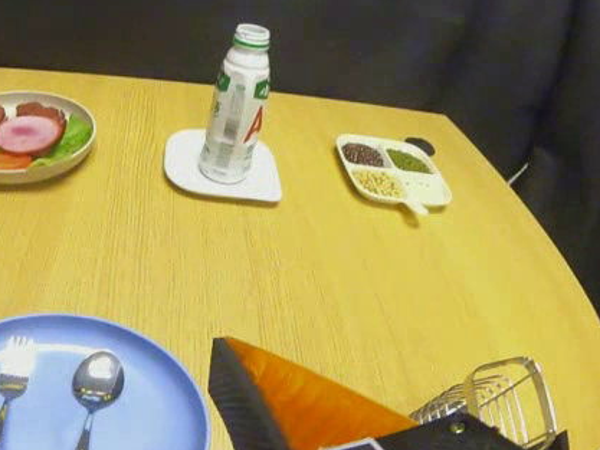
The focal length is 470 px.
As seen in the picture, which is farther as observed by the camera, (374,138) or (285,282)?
(374,138)

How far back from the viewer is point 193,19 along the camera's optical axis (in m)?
0.668

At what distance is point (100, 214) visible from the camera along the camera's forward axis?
1.511ft

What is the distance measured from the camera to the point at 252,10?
67.6cm

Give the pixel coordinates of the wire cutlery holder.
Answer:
(507, 397)

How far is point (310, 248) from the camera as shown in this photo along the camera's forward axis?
1.648 ft

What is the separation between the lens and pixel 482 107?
859mm

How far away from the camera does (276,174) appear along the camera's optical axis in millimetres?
582

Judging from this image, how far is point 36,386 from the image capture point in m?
0.284

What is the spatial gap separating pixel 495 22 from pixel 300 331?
70.7 cm

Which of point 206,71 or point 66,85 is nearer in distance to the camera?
point 66,85

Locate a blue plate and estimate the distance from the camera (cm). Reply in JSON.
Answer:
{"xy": [146, 447], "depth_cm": 27.9}

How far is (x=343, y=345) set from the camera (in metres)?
0.410

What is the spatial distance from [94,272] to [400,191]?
0.396 meters

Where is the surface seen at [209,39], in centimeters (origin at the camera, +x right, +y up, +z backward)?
(-13.0, 34.2, -69.9)

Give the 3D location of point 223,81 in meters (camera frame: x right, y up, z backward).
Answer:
(-0.074, 0.171, -0.468)

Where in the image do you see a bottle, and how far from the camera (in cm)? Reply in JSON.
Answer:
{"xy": [236, 107], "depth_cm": 47.9}

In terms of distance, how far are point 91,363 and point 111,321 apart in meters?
0.040

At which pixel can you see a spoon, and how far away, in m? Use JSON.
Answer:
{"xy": [82, 443], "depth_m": 0.264}

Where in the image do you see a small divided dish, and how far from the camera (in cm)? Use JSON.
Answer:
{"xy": [392, 171], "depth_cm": 64.9}

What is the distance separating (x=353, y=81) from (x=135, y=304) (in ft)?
1.975

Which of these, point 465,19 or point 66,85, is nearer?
point 66,85
